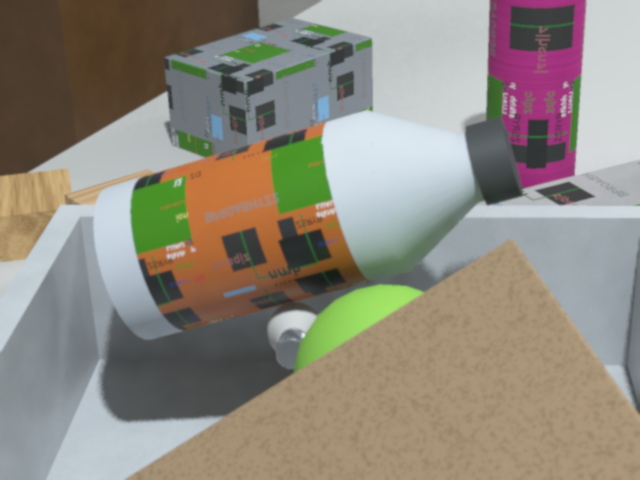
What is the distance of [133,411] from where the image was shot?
0.508 m

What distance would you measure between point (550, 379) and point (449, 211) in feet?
0.597

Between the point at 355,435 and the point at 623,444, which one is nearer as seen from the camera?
the point at 623,444

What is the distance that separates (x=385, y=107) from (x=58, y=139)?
137.1 cm

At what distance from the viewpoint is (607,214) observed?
49.9 centimetres

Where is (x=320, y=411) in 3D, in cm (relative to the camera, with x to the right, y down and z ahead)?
(0.0, 3.9, 27.2)

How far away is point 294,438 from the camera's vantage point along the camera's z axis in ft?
0.887

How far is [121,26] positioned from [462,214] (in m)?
1.807

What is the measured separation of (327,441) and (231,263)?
0.170 m

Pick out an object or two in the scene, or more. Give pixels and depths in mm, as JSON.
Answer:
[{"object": "block", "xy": [29, 209], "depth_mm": 639}, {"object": "box", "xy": [266, 85], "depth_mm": 726}]

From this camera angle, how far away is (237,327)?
533 mm

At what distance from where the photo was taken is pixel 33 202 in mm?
647

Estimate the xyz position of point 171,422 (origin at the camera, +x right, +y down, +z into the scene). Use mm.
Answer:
(-62, 76, 500)

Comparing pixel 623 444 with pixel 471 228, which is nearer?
pixel 623 444

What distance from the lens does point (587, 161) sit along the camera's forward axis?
740 mm

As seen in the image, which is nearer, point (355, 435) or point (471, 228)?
point (355, 435)

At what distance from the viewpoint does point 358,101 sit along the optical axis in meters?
0.792

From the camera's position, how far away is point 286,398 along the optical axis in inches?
11.00
